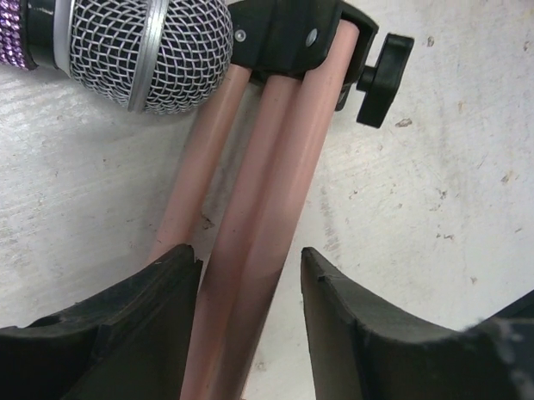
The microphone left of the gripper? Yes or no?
yes

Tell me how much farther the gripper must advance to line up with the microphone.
approx. 0.018 metres

